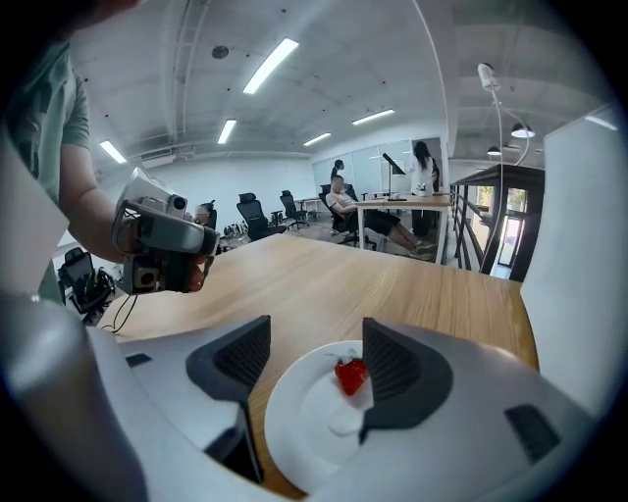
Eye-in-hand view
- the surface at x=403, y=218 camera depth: 375 centimetres
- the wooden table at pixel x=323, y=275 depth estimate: 33 centimetres
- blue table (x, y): No blue table in view
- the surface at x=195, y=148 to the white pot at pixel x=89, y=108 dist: Can't see any white pot
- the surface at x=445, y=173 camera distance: 313 centimetres
